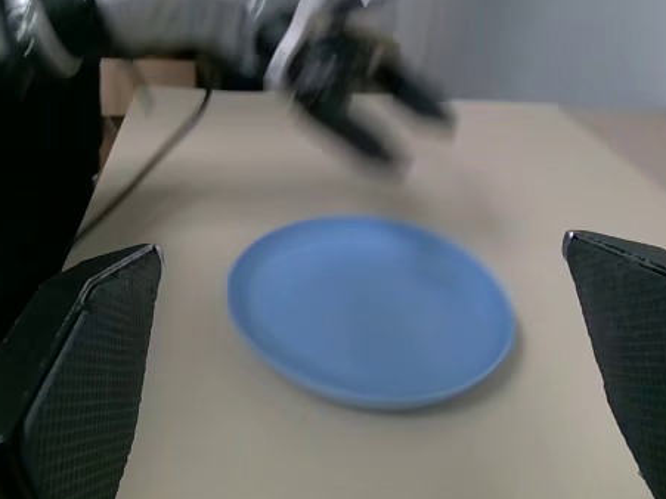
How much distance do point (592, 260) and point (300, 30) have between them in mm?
309

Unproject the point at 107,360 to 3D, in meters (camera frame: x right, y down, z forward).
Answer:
(-0.029, 0.014, 0.075)

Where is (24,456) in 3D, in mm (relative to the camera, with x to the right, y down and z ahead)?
(-30, 20, 57)

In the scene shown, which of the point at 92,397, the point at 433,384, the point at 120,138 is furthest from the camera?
the point at 120,138

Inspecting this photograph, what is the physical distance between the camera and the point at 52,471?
0.06 meters

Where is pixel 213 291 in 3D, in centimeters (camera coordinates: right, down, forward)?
(-8.4, 2.9, 40.7)

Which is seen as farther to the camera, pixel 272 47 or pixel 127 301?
pixel 272 47

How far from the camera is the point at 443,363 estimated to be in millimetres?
359

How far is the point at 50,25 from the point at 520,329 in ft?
1.25

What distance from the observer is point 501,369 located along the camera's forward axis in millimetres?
365

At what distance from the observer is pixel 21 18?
379 millimetres

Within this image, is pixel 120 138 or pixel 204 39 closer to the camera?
pixel 204 39

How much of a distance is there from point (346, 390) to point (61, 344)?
0.914 feet

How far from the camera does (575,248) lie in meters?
0.10

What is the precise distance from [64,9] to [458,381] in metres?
0.35

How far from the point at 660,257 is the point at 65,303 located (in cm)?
7.9

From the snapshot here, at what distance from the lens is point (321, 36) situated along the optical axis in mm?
362

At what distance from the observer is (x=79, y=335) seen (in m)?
0.07

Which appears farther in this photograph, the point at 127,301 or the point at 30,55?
the point at 30,55

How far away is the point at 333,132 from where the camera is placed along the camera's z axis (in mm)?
371

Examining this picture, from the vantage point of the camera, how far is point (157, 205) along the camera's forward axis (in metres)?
0.49

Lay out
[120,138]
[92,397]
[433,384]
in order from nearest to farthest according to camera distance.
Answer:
[92,397] → [433,384] → [120,138]
